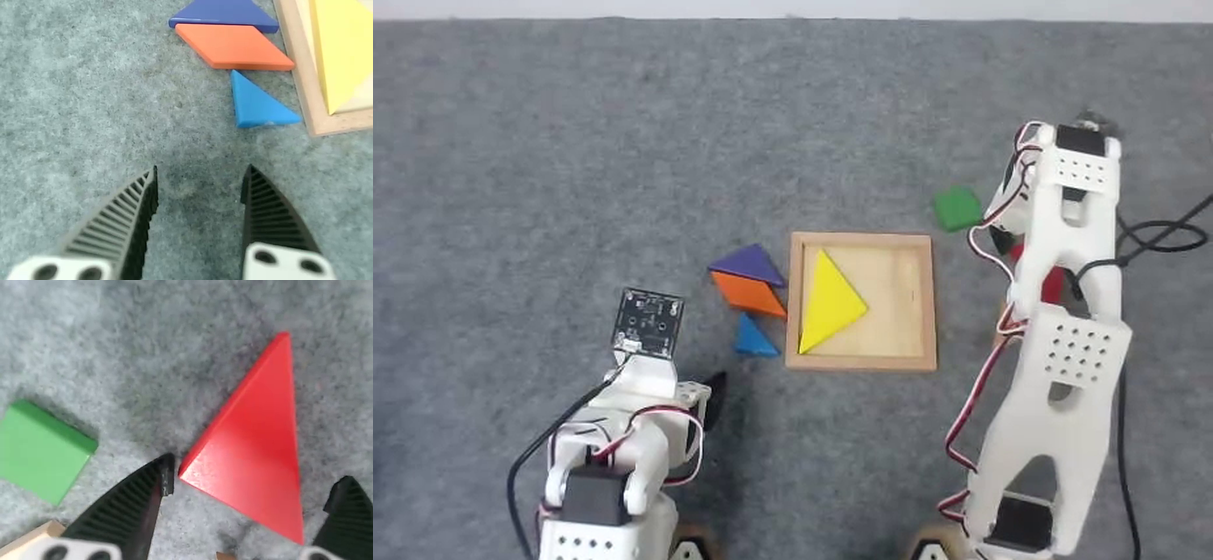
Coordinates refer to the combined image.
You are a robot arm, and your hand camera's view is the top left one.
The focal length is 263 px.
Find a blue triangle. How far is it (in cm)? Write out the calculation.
Location: (256, 108)
Edges: (243, 127), (267, 93)
Size in pixels = sqrt((267 - 243)**2 + (127 - 93)**2) = 42 px
Physical size ~ 2.4 cm
Distance = focal length * physical size / size in pixels = 263 * 2.4 / 42 = 15.0 cm
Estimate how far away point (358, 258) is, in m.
0.137
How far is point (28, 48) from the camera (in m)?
0.169
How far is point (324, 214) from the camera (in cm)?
14.2
